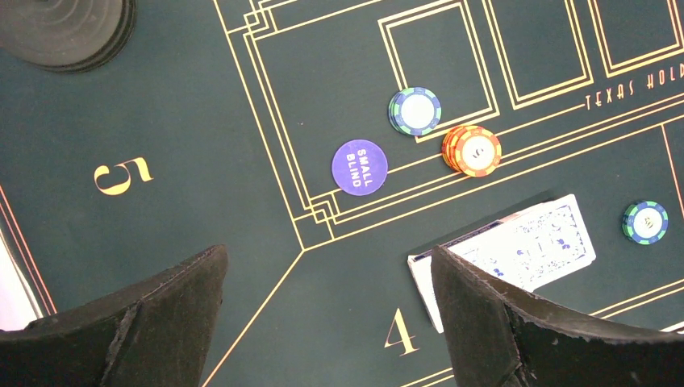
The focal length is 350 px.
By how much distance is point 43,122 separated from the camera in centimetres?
27.3

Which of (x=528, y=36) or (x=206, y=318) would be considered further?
(x=528, y=36)

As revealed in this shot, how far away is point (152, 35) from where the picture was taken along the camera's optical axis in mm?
274

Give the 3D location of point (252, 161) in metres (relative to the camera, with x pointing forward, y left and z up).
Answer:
(0.288, 0.079, 0.029)

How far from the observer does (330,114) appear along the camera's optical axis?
290 millimetres

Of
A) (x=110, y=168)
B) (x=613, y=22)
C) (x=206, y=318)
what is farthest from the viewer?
(x=613, y=22)

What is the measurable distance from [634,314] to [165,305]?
408 millimetres

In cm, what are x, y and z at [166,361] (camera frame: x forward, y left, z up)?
(9.6, 5.1, -4.6)

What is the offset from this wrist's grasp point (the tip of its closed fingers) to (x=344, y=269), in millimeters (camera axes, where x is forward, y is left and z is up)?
(153, -6, -39)

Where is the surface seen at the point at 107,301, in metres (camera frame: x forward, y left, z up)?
(0.087, 0.061, -0.027)

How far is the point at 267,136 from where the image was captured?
28.8 cm

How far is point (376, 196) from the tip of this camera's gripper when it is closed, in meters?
0.16

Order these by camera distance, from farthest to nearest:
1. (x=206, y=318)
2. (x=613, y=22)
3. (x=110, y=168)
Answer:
(x=613, y=22) → (x=110, y=168) → (x=206, y=318)

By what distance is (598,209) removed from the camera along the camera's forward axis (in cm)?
31.6

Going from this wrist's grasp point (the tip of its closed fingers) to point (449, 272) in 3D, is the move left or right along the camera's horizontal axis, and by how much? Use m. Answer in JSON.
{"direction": "right", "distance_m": 0.044}

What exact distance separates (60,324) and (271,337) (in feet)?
0.82

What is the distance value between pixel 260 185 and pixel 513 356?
0.24 meters

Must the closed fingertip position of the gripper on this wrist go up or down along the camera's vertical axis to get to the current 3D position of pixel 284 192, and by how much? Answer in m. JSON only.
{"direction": "up", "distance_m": 0.028}

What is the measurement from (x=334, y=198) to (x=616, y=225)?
26.4cm

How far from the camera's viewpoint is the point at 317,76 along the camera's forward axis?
28.7cm

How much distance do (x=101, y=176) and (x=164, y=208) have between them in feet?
0.18

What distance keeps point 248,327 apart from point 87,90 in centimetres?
23.4

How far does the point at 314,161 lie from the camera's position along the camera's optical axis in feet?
0.96

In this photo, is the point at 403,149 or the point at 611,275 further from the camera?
the point at 611,275

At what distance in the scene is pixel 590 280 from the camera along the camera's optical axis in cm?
32.1

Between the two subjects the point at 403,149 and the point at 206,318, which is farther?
the point at 403,149

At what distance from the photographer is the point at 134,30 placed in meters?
0.27
